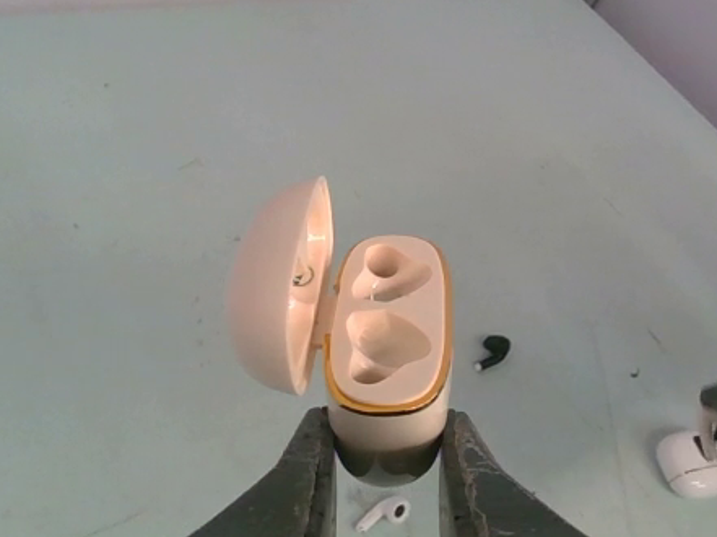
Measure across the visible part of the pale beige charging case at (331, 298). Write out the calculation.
Physical span ≈ 4.7 cm
Opposite edges: (253, 223), (447, 411)
Span in the image = √((447 − 253)² + (411 − 223)²) = 270 px
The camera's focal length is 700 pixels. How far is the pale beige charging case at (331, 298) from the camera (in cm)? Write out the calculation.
Depth = focal length × physical span / span in the image = 700 × 4.7 / 270 = 12.2 cm
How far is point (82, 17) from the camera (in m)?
0.533
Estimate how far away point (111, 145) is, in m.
0.468
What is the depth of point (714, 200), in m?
0.684
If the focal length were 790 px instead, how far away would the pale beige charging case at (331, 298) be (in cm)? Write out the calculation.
Depth = focal length × physical span / span in the image = 790 × 4.7 / 270 = 13.8 cm
